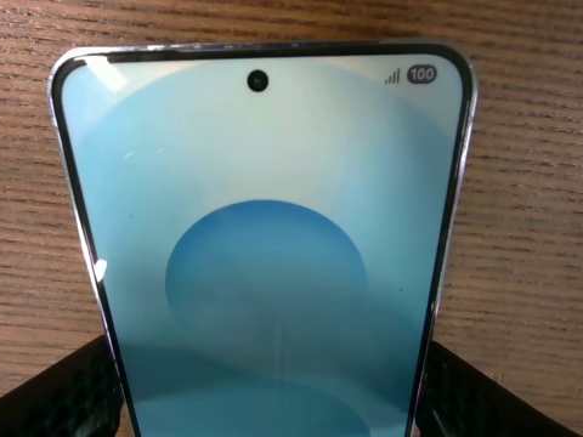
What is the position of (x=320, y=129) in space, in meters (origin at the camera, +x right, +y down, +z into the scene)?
(0.005, -0.015, 0.067)

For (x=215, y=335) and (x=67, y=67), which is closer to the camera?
(x=67, y=67)

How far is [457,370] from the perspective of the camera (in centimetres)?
8.0

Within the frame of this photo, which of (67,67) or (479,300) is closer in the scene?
(67,67)

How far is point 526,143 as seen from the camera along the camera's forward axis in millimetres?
81

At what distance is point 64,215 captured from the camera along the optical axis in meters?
0.082

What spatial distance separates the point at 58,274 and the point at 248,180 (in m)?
0.053

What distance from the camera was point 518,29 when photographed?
0.239 feet

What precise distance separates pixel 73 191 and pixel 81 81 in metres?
0.020

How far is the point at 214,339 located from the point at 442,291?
54mm

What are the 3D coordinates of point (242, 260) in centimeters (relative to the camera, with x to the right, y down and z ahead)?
(-1.0, 0.8, 7.7)

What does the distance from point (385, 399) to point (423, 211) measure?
0.046 m

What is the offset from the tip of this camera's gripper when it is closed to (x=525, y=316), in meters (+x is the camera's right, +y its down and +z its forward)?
(0.063, -0.010, 0.004)

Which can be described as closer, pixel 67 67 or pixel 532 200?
pixel 67 67

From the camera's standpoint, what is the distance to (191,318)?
0.081 meters

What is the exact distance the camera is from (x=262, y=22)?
2.75 inches

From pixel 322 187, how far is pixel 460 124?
2.6cm

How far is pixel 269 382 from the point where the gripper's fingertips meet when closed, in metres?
0.008

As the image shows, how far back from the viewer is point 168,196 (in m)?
0.071

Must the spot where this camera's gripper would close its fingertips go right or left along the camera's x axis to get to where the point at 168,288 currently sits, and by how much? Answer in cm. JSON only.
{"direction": "left", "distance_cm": 1.9}

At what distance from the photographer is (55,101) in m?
0.065

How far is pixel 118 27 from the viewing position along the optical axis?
0.226ft

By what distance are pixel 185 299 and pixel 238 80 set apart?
44 mm

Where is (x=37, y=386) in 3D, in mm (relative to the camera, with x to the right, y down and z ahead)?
(-44, 29, 65)
